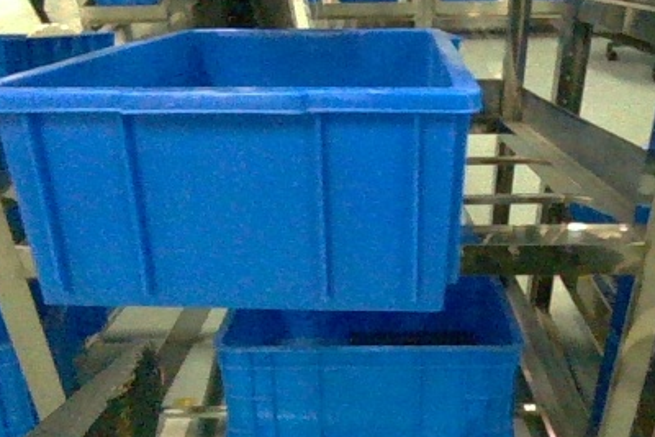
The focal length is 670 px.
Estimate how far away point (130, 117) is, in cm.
44.5
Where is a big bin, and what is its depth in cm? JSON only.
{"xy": [230, 169], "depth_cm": 45.8}
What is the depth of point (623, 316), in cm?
71.8
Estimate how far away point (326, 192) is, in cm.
46.1
